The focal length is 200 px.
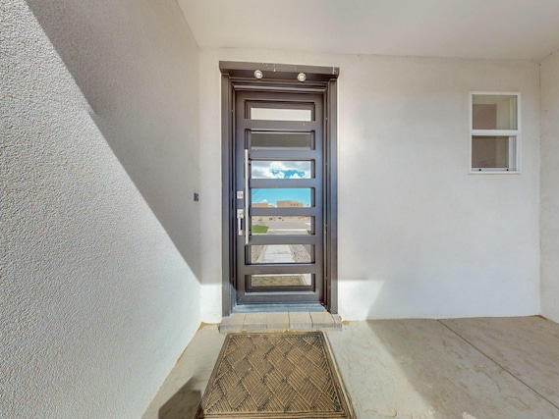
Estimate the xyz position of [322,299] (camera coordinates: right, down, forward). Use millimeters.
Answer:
(463, 962, 2172)

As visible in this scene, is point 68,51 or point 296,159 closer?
point 68,51

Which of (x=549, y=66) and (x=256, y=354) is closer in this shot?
(x=256, y=354)

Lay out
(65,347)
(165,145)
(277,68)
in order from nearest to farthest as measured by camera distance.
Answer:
(65,347), (165,145), (277,68)

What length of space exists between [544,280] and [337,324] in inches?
88.1

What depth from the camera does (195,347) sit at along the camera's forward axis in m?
1.70

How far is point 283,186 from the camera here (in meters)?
2.14

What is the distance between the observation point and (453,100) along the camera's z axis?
2066 millimetres

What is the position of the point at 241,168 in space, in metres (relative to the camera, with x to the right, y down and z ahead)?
(-0.40, -0.43, 2.13)

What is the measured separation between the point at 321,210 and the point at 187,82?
170 cm

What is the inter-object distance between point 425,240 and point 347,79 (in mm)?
1827

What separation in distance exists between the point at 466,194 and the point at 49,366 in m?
3.12

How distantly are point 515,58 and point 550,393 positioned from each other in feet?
9.63

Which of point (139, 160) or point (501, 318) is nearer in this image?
point (139, 160)

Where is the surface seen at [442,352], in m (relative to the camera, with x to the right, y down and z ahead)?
(1.31, 1.15, 1.63)

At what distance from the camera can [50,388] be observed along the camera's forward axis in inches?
27.7

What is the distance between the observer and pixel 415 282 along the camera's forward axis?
2.09 metres

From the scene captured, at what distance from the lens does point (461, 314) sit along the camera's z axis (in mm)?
2095

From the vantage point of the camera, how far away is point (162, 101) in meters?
1.39

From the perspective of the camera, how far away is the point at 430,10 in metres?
1.57

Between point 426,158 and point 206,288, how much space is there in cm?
258

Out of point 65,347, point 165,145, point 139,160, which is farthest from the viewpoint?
point 165,145

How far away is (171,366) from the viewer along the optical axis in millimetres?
1459
